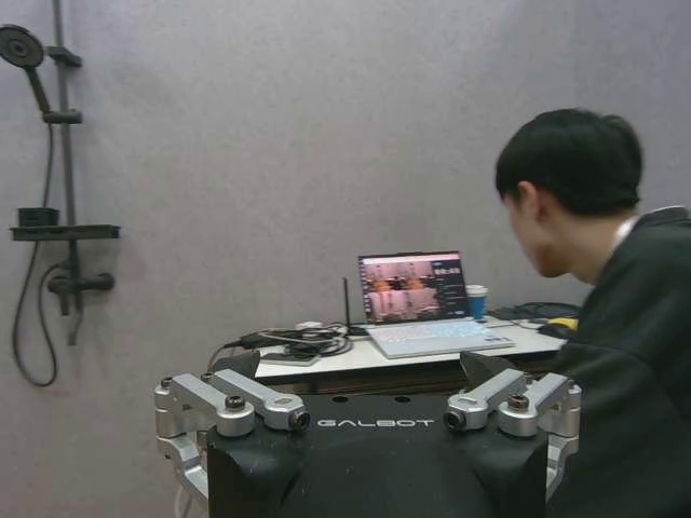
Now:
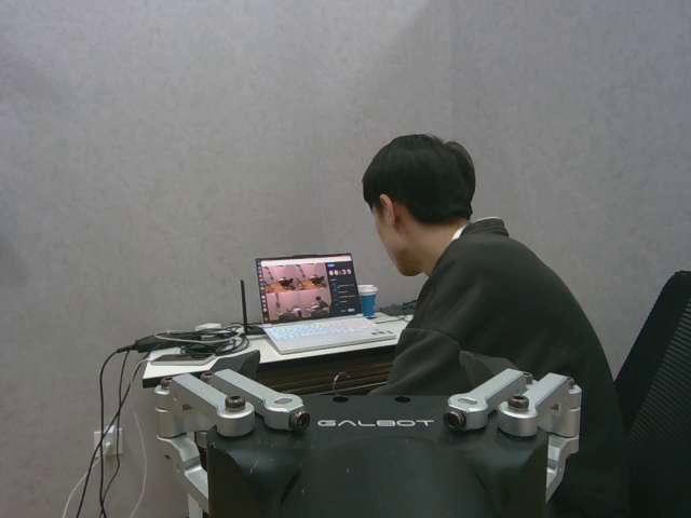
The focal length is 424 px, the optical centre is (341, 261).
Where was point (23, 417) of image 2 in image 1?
[141, 403]
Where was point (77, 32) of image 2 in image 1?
[189, 37]
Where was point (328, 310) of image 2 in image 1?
[435, 312]
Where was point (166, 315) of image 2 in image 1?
[268, 312]
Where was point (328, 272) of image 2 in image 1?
[434, 271]
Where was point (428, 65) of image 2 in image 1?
[545, 40]
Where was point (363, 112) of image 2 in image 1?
[471, 98]
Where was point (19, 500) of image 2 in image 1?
[140, 479]
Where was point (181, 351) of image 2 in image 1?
[285, 350]
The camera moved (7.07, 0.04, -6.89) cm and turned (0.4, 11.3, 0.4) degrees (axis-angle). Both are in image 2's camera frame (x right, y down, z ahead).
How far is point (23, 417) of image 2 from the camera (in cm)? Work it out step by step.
Match in image 1: (141, 403)
Lens distortion: small
Without the rotation = (141, 403) rotated by (-0.4, -11.3, -0.4) degrees = (27, 426)
Shift in y = 426 - 417 = 9 px, too small to triangulate
Depth ≈ 131.5 cm
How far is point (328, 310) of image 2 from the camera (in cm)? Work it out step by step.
Match in image 1: (435, 312)
Lens distortion: small
Without the rotation = (435, 312) rotated by (-0.4, -11.3, -0.4) degrees = (350, 313)
Shift in x = 350 - 328 = 22 px
Pixels from centre = 350 - 341 = 9 px
Depth = (focal length * move right - pixels from centre * move ahead) / shift = (424 * 7.07 - 9 * (-6.89)) / 22 = (2997.68 - (-62.01)) / 22 = 3059.69 / 22 = 139.1 cm
